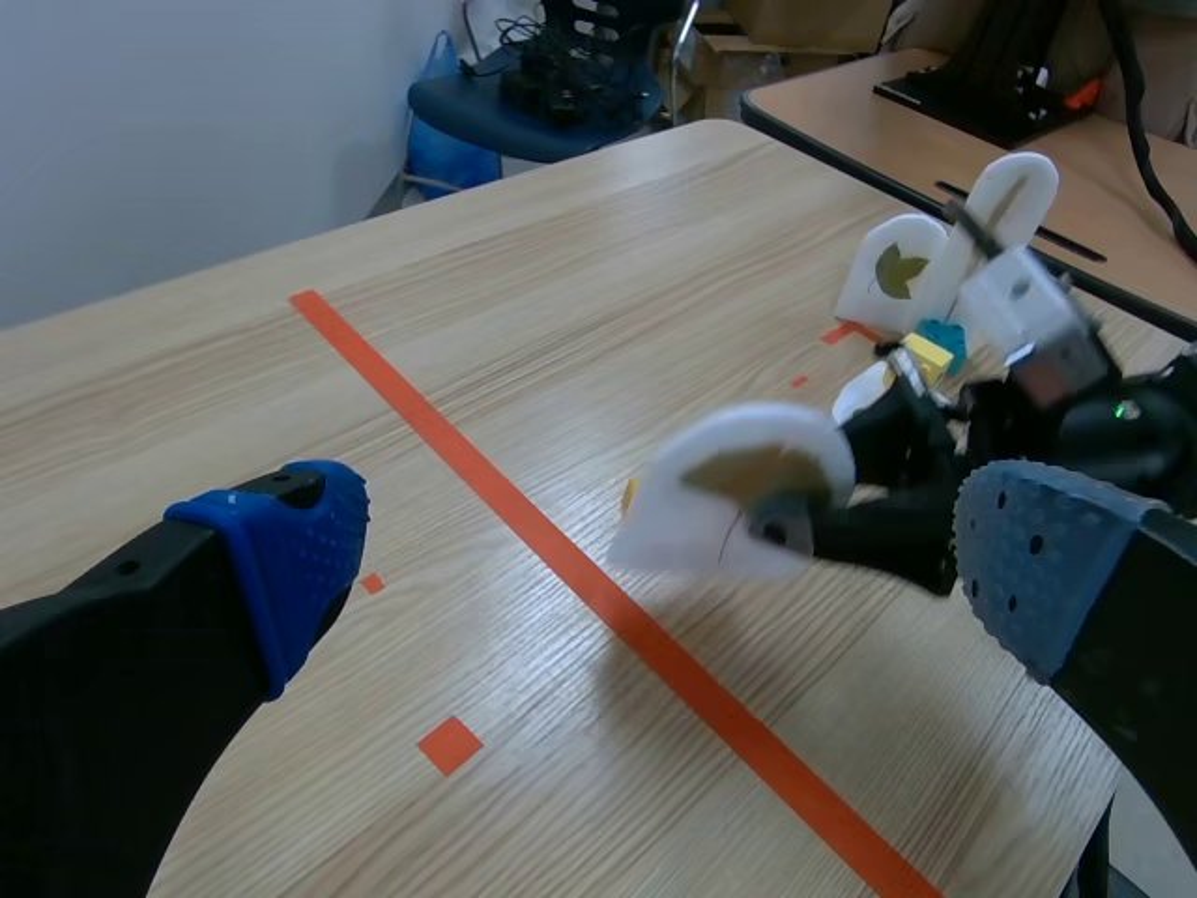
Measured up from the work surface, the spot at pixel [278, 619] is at 223 millimeters.
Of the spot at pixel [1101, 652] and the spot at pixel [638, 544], the spot at pixel [1101, 652] is higher.
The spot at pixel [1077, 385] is 171 millimeters above the work surface.
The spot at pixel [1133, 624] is 249 millimeters above the work surface.
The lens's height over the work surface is 311 millimeters.
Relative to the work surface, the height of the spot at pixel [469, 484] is 0 millimeters.
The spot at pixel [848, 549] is 101 millimeters above the work surface.
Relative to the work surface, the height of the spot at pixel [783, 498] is 109 millimeters.
